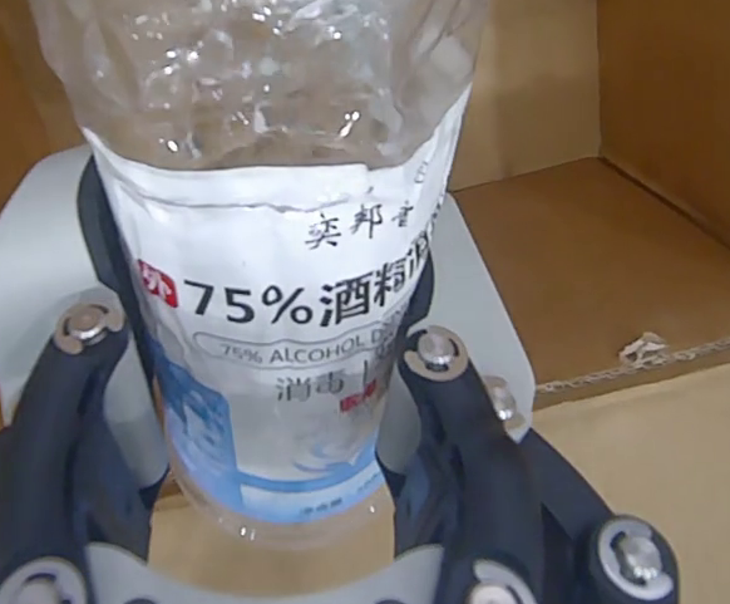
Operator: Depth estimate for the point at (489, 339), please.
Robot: 10.7 cm.
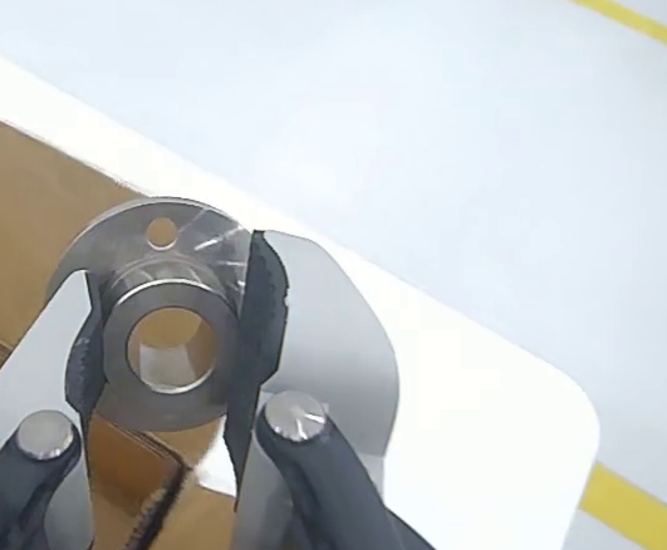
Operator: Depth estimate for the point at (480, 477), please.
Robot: 50.1 cm.
